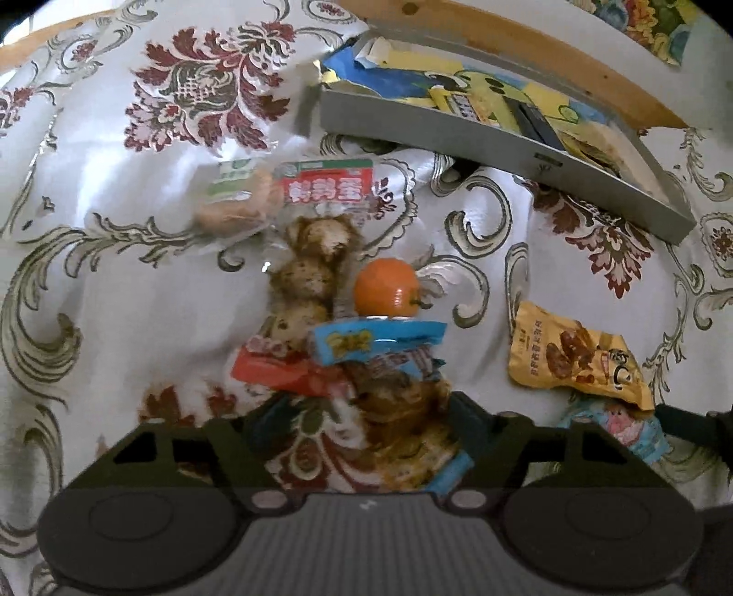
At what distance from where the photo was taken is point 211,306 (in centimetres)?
16.8

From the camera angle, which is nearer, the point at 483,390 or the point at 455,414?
the point at 455,414

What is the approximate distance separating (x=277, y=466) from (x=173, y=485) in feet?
0.263

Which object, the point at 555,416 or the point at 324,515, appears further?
the point at 555,416

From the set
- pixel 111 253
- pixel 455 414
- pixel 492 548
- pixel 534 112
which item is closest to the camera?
pixel 492 548

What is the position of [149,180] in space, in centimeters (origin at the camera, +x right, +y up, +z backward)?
(-14.4, 9.0, -17.4)

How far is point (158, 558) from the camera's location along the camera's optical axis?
0.037m

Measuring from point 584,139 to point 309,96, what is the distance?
30.0 centimetres

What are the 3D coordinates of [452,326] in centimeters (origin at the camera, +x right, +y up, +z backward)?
(4.6, -0.4, -18.5)

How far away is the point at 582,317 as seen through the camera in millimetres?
196

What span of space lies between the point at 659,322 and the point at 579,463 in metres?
0.229

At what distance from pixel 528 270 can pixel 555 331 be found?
4.4 centimetres

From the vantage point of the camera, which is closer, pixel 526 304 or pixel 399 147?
pixel 526 304

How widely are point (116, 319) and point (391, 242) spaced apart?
158mm

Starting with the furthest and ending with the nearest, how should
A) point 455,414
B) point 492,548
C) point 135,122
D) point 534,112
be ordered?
1. point 534,112
2. point 135,122
3. point 455,414
4. point 492,548

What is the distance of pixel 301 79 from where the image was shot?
244 mm

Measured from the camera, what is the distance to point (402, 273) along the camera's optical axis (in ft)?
0.545

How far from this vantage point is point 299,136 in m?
0.245

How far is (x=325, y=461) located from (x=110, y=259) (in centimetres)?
16.0

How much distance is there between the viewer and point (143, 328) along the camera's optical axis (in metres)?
0.142

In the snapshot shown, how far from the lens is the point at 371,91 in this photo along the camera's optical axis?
19.5cm

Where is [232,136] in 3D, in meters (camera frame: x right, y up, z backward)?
(-0.105, 0.138, -0.217)

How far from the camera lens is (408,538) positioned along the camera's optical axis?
0.049 m
